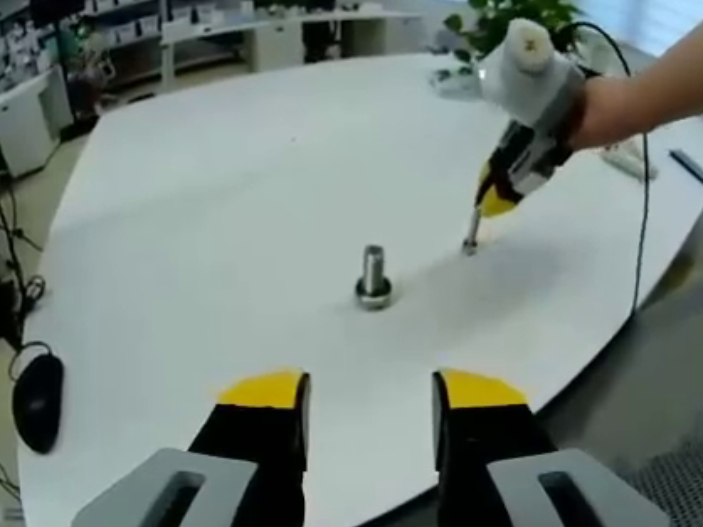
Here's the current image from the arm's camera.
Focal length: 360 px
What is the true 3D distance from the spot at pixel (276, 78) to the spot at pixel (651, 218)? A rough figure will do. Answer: 1045 mm.
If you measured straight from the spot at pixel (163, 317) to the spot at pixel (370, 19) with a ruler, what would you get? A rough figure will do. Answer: 3454 mm.
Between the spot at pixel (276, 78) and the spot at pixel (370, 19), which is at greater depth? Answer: The spot at pixel (370, 19).
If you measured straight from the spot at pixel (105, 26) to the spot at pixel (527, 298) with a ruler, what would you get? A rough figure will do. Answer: 5312 mm.
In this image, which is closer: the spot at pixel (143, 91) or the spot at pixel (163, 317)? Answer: The spot at pixel (163, 317).
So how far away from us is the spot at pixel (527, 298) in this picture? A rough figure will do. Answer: 353 mm.
